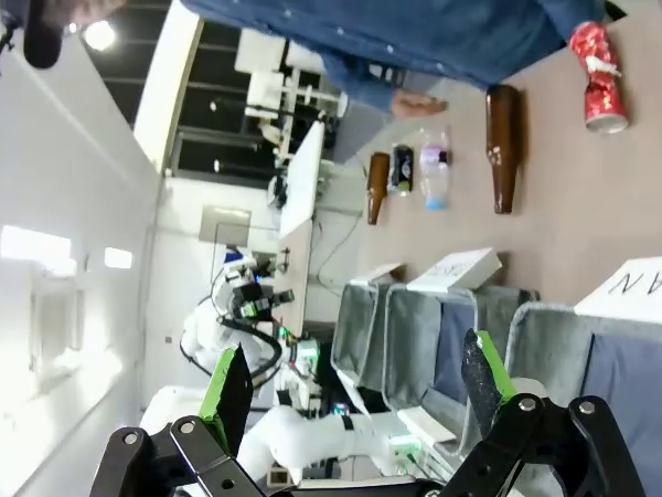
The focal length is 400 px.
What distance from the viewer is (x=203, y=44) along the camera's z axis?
225.77 inches

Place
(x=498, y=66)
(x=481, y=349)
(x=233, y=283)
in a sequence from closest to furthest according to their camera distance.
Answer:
1. (x=481, y=349)
2. (x=498, y=66)
3. (x=233, y=283)

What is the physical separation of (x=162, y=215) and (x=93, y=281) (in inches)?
96.39

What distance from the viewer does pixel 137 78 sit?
5.10 m

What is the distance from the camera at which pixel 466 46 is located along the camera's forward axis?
1.754ft

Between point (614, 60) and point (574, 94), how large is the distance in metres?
0.09

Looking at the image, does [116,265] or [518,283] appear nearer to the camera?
[518,283]

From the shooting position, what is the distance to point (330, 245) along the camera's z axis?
2794 mm

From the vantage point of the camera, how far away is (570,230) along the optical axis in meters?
0.43

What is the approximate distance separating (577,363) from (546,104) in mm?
346

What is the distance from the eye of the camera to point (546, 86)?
47.9cm

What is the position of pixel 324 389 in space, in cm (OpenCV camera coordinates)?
(-3.4, 73.4, 202.0)

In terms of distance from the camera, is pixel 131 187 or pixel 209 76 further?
pixel 209 76

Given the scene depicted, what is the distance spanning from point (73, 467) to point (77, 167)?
2.56 metres

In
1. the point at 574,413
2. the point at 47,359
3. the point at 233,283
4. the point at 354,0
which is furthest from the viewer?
the point at 47,359

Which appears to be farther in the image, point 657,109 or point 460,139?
point 460,139

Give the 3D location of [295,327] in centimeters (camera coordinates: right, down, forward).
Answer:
(-19.5, 42.6, 214.7)

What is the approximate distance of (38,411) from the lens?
2.17 metres

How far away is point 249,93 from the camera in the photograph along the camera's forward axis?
5.50 metres

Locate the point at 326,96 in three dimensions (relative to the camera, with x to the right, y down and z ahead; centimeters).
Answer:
(-7.4, -209.0, 529.5)

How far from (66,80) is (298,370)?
8.191 ft

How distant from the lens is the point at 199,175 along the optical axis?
19.036 feet

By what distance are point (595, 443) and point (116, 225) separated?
4523mm
